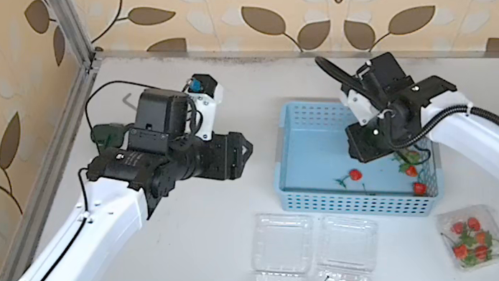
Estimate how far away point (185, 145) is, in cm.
67.2
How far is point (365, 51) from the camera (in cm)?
127.4
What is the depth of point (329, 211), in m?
0.961
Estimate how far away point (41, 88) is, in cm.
108.3
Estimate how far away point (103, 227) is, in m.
0.515
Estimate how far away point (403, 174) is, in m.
1.025
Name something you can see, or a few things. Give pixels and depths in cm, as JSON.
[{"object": "packed red strawberries cluster", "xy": [474, 247], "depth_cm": 92.5}]
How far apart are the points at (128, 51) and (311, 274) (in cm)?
72.0
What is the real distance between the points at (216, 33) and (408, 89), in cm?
63.3
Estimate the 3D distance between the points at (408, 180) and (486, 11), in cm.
45.0
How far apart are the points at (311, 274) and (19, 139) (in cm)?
61.8
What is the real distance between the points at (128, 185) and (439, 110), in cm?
38.4
